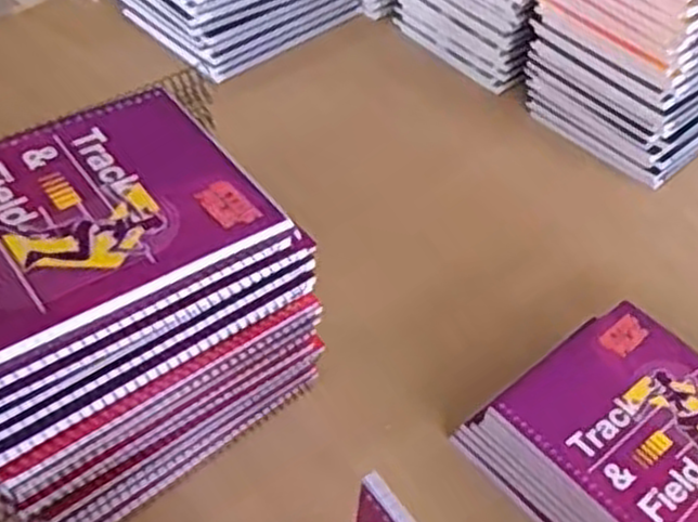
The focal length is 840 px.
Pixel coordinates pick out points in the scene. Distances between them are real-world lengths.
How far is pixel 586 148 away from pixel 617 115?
0.067m

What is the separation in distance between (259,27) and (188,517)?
54.3 centimetres

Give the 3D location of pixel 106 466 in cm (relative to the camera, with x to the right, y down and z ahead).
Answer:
(-14.2, 12.2, 51.8)

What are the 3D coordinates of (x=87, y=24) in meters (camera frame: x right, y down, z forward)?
(-0.303, -0.277, 1.020)

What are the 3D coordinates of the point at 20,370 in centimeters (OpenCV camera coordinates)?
(-15.7, 5.3, 42.3)

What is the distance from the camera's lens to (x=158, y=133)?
1.761 ft

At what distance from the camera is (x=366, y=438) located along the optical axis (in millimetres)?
589

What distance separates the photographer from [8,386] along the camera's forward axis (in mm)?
422

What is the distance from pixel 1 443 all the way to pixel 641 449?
38.2 centimetres

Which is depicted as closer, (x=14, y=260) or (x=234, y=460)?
(x=14, y=260)

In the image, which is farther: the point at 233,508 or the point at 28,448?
the point at 233,508

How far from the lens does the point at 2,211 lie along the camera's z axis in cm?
48.7

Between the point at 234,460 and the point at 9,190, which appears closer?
the point at 9,190

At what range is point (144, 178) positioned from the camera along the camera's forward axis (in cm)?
50.7

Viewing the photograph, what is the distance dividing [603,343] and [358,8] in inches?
22.19

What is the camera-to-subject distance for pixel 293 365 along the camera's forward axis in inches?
23.31

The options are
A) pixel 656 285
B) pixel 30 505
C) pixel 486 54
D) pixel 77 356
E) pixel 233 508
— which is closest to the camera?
pixel 77 356

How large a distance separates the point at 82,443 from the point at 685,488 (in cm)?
36.7

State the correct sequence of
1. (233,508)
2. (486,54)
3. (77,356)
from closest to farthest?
(77,356)
(233,508)
(486,54)

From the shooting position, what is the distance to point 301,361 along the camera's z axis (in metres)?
0.596

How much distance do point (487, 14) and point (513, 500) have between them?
1.706 ft

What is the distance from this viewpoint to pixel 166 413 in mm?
522

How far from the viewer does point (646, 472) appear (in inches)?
20.94
